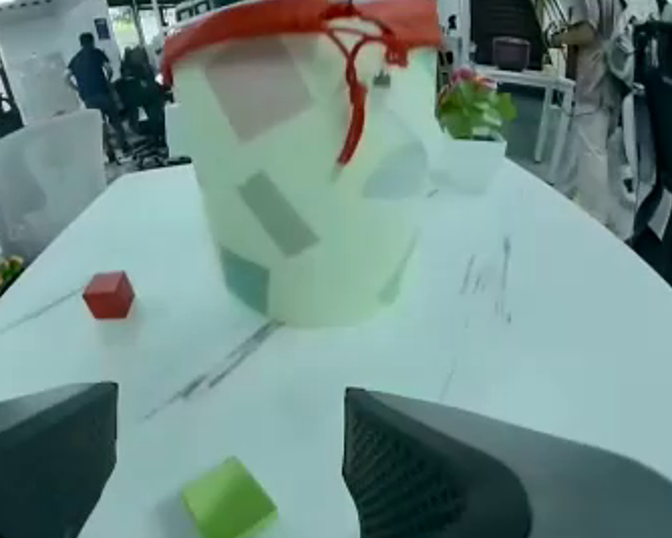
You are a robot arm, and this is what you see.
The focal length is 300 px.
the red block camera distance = 19.5 centimeters
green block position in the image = (230, 502)
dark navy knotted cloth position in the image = not in this picture
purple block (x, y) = not found
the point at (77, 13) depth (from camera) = 307.5 centimeters
